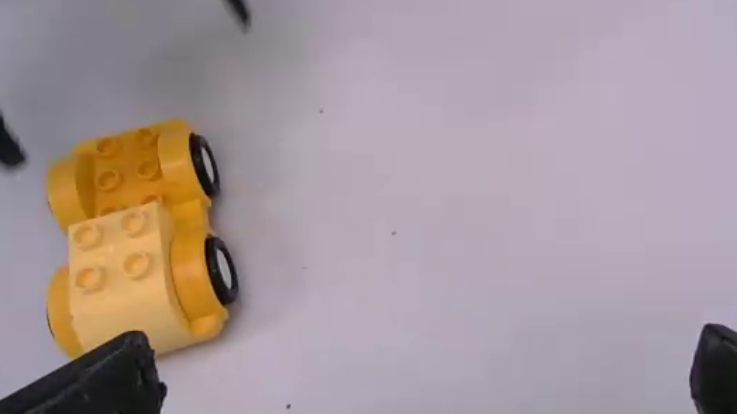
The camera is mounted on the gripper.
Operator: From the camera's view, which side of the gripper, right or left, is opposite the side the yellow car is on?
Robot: right
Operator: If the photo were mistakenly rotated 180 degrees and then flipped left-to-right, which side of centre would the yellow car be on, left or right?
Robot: left
